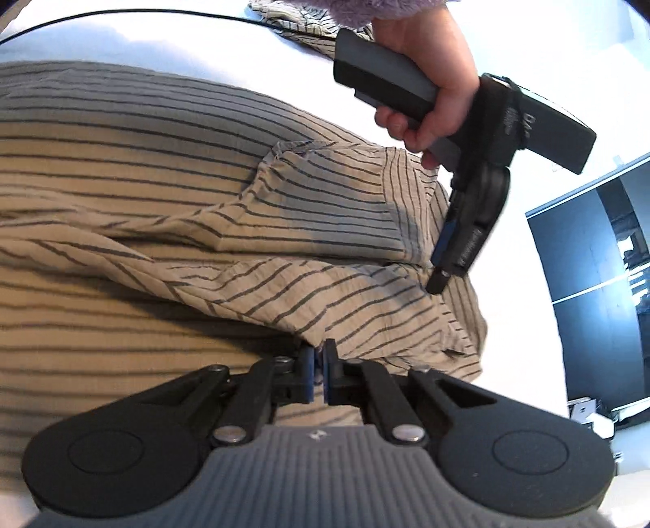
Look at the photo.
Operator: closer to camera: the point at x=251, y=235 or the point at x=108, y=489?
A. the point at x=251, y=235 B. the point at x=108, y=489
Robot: B.
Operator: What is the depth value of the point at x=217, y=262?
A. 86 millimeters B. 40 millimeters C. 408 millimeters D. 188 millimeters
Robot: D.
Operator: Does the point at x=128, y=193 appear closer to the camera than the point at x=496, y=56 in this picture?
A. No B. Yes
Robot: B.
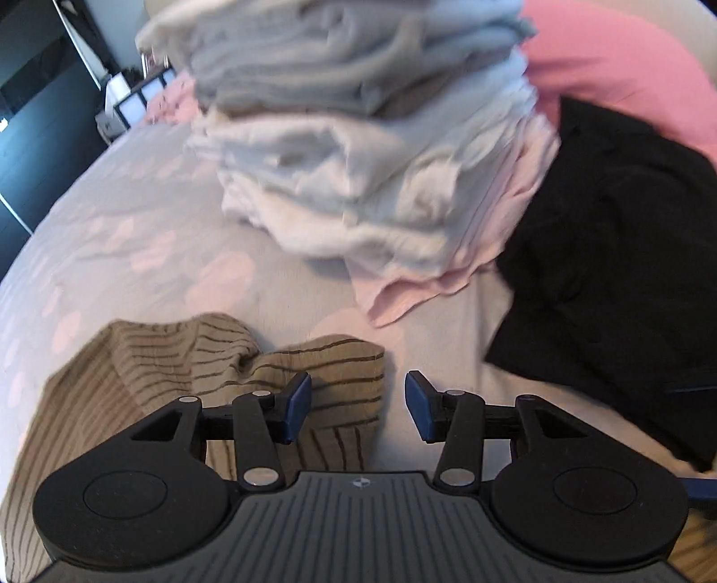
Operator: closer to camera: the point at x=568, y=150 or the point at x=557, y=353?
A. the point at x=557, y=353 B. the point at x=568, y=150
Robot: A.
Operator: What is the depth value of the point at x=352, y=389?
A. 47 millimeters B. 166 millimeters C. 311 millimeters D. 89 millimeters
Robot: B.
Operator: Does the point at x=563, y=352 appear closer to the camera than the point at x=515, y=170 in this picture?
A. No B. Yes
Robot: B.
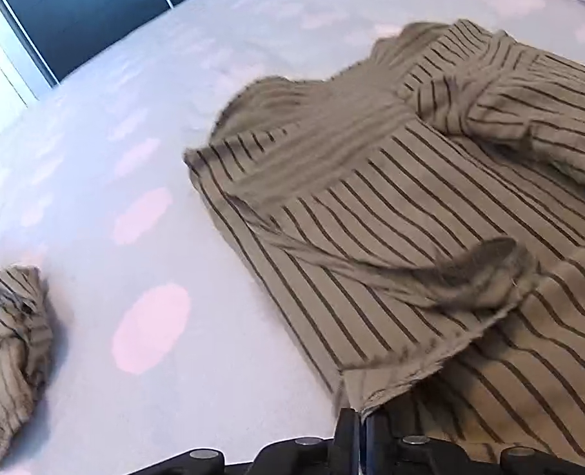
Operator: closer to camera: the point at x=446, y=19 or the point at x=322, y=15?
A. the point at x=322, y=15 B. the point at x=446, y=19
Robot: B.
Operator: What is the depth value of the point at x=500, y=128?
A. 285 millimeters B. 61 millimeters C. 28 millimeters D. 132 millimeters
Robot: A.
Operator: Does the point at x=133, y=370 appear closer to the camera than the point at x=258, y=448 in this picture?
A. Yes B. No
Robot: B.
